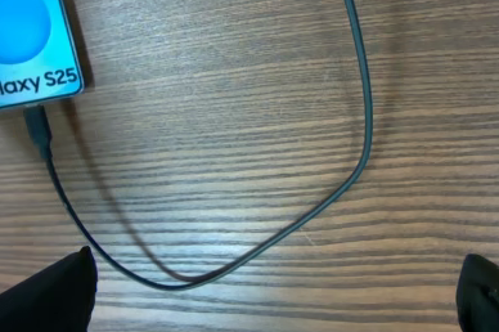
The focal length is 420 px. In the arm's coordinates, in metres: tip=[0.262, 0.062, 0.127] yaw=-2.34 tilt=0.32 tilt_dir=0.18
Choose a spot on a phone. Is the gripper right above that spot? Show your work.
Phone: at (4, 0)
Where the gripper would land: (344, 125)
Offset right in the picture ≈ -0.202 m
Offset up in the picture ≈ 0.066 m
Picture right, in the arm's axes = (cos(yaw), sin(yaw)) = (cos(-2.34), sin(-2.34)) = (-0.696, -0.718)
Picture up, in the arm's axes = (-sin(yaw), cos(yaw)) = (0.718, -0.696)
Move = offset right · picture right + offset up · picture up = -0.202 · (-0.696, -0.718) + 0.066 · (0.718, -0.696) = (0.188, 0.099) m
Target = tip + move = (0.262, 0.062) + (0.188, 0.099) = (0.450, 0.161) m
Distance to move = √(0.188² + 0.099²) = 0.212 m
Lined up (within 0.02 m)? 0.212 ≥ 0.02, so no
